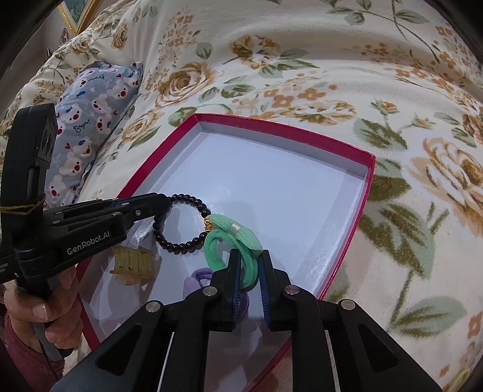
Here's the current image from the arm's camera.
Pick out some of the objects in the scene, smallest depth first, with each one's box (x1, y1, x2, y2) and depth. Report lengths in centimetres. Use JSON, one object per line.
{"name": "purple hair tie", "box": [183, 268, 249, 320], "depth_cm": 11.9}
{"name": "yellow hair clip", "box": [110, 245, 154, 285], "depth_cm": 13.1}
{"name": "white red-rimmed box", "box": [77, 114, 376, 392], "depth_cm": 14.4}

